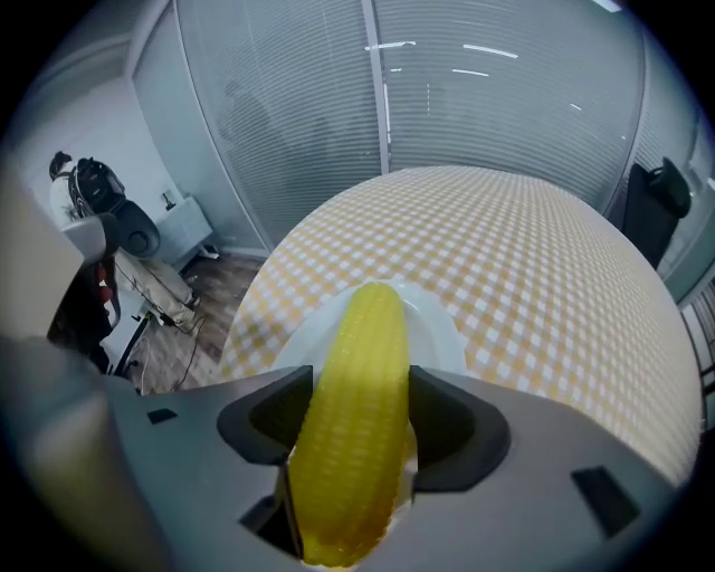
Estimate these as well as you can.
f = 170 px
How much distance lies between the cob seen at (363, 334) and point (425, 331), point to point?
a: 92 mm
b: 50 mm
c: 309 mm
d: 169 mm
b
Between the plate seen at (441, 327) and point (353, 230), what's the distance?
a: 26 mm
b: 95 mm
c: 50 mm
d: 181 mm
d
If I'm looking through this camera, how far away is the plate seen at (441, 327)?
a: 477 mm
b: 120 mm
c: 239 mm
b
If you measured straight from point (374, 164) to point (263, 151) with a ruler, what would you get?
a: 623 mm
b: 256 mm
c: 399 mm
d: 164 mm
a
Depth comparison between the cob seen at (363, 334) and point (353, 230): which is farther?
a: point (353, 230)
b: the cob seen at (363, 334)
a
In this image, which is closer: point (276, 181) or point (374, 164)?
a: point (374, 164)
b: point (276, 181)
a
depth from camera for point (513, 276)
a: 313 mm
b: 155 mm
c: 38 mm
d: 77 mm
b
